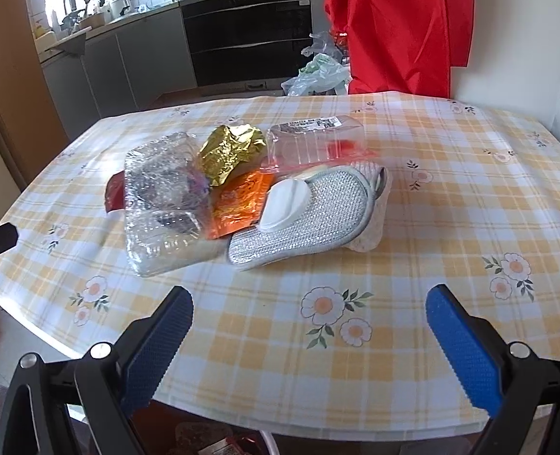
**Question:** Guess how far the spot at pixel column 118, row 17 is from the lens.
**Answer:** Looks like 173.0 cm.

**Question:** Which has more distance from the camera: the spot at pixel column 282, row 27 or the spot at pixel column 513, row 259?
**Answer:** Probably the spot at pixel column 282, row 27.

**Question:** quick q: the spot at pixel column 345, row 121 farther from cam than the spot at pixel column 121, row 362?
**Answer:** Yes

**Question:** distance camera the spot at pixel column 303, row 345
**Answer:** About 23.3 cm.

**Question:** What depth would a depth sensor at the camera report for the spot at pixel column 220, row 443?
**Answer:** It's about 32.0 cm away.

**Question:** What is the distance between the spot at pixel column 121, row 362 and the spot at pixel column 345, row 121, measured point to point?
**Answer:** It's about 34.9 cm.

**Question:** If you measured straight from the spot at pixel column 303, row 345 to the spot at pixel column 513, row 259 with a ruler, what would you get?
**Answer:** Looks like 23.8 cm.

